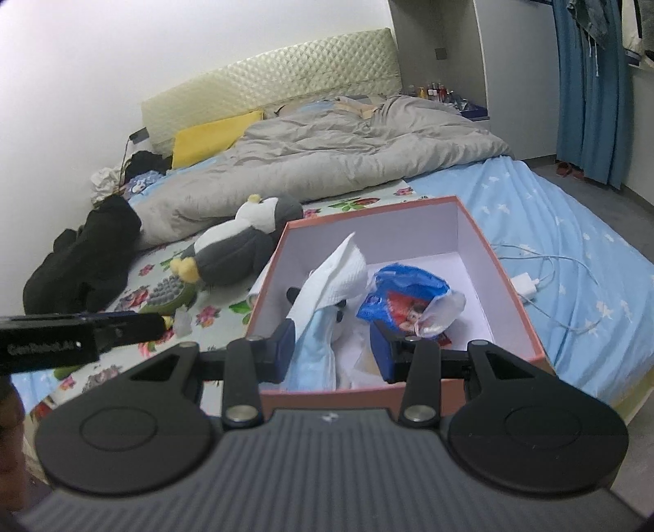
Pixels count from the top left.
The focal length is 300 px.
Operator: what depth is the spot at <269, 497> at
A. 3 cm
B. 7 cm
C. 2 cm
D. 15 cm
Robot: A
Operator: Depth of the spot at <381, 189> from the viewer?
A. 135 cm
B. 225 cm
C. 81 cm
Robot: C
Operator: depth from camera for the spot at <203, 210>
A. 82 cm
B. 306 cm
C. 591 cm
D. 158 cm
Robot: A
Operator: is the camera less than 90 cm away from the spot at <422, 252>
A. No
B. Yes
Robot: B
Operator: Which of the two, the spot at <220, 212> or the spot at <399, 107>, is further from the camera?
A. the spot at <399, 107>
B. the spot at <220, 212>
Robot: A
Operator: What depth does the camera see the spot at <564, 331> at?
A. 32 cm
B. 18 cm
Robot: A
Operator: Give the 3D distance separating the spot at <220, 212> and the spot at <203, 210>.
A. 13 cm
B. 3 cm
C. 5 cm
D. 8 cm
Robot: C
